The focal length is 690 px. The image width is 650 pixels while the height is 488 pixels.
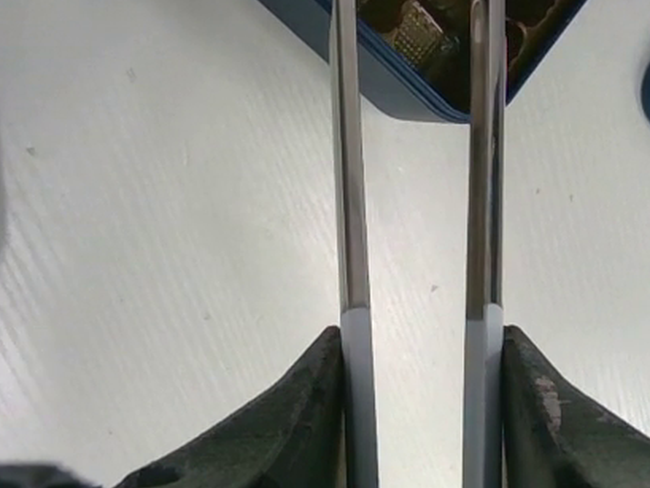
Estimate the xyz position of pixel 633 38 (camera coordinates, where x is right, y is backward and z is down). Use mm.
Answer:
(154, -325, -103)

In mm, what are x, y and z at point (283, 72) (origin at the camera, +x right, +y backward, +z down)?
(-15, -278, -68)

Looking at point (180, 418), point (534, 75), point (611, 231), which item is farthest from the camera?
point (611, 231)

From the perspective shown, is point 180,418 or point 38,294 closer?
point 38,294

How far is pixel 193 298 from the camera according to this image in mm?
284

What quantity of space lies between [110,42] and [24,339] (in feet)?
0.367

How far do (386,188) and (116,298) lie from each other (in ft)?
0.384

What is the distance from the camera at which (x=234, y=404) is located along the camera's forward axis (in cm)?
29.7

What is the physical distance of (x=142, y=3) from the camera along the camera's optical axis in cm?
25.9

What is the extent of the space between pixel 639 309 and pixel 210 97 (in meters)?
0.249

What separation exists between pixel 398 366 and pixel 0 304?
16.1cm

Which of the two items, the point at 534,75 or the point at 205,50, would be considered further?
the point at 534,75

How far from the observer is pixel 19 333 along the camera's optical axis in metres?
0.267

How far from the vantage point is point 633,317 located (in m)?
0.357

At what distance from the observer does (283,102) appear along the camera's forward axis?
0.920 ft

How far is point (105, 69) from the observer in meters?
0.260

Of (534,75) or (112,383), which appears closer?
(112,383)

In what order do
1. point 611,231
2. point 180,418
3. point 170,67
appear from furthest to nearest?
point 611,231 → point 180,418 → point 170,67

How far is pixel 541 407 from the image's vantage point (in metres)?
0.093

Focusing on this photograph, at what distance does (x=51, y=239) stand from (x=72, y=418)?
0.070 meters

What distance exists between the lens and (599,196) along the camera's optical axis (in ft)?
1.100

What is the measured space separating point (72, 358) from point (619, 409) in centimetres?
27.9

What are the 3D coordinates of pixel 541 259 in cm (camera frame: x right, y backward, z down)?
(10.8, -33.1, 0.8)
